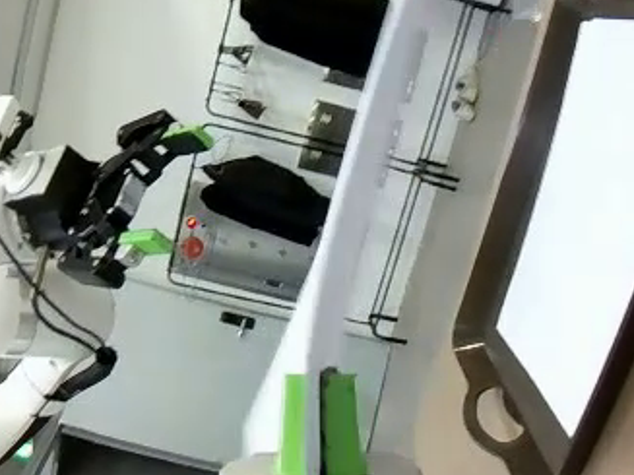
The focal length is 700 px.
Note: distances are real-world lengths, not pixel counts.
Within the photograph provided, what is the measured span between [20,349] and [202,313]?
4010 millimetres

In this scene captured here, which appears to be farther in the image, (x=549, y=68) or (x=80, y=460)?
(x=80, y=460)

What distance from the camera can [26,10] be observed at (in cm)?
364.1

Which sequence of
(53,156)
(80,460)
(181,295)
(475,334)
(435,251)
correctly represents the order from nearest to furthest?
(53,156), (475,334), (435,251), (181,295), (80,460)

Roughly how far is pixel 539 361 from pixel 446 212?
11.602 feet

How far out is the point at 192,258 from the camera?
4.584 meters

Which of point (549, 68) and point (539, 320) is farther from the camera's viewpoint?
point (549, 68)

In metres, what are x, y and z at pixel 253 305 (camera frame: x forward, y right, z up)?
(4.603, -0.420, -0.449)

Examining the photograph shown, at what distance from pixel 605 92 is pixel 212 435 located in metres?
4.545

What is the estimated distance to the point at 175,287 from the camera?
4.579 meters

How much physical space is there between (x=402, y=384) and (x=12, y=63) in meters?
2.950

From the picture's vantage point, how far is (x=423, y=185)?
4234 mm

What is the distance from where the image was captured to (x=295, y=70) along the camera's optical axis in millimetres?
4009

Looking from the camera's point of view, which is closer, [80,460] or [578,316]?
[578,316]

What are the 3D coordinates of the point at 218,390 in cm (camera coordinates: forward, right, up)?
(466.4, -66.8, -104.3)

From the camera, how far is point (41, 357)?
2.259ft

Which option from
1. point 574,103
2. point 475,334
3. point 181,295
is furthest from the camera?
point 181,295

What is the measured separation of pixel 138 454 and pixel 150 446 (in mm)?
242

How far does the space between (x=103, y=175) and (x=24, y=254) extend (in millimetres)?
106

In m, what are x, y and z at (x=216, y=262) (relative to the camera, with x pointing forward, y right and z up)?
(4.599, -0.664, -0.169)

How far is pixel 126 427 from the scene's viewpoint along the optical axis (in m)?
4.708

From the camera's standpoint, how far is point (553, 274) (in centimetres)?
56.1

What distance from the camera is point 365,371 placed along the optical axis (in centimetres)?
454.3
